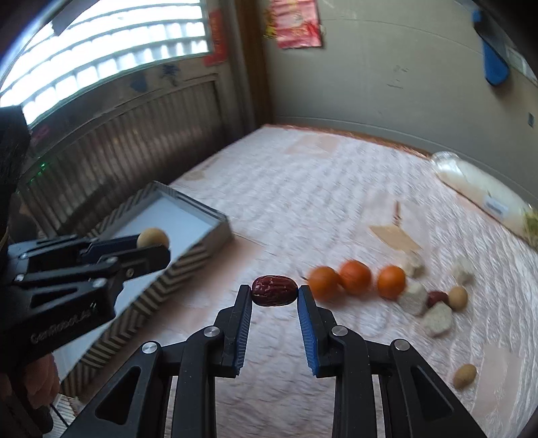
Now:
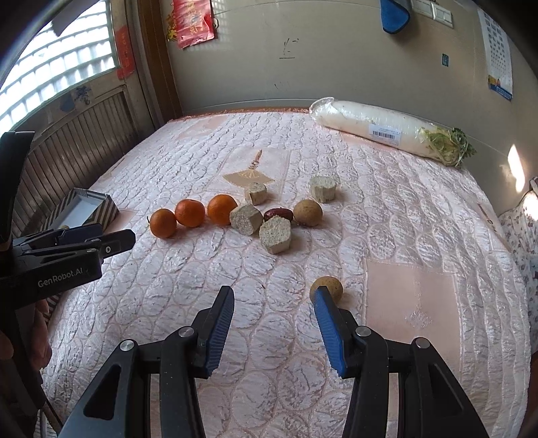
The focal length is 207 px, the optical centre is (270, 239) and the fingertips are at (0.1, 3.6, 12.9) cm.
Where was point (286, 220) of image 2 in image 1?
[448, 308]
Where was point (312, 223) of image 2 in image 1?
[458, 308]
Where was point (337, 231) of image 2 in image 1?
[469, 316]
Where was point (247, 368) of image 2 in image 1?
out of view
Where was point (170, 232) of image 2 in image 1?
[331, 296]
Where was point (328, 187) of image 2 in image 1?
[470, 273]
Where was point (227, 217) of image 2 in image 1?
[397, 293]
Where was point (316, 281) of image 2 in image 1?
[460, 366]
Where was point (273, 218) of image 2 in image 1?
[438, 303]
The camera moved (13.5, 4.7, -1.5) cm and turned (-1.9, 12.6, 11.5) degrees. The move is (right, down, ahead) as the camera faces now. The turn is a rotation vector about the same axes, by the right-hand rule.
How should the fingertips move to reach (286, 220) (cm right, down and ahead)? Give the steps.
Same point in image 1: (448, 308)
Lens distortion: too large to triangulate
Estimated depth: about 19.0 cm
Right of the camera = (x - centre x) * depth / focal length = (286 - 270) * 19.0 / 207 = 1.5 cm
Down from the camera = (y - centre y) * depth / focal length = (220 - 239) * 19.0 / 207 = -1.7 cm
From the fingertips = (right, down, depth) - fingertips = (1.5, -1.7, 19.0) - (0.1, 3.6, 12.9) = (1.4, -5.3, 6.1) cm
Between the fingers? no
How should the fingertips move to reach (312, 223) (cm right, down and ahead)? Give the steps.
Same point in image 1: (458, 308)
Lens distortion: too large to triangulate
Estimated depth: about 19.8 cm
Right of the camera = (x - centre x) * depth / focal length = (312 - 270) * 19.8 / 207 = 4.0 cm
Down from the camera = (y - centre y) * depth / focal length = (223 - 239) * 19.8 / 207 = -1.5 cm
From the fingertips = (right, down, depth) - fingertips = (4.0, -1.5, 19.8) - (0.1, 3.6, 12.9) = (3.9, -5.1, 6.9) cm
Between the fingers? no
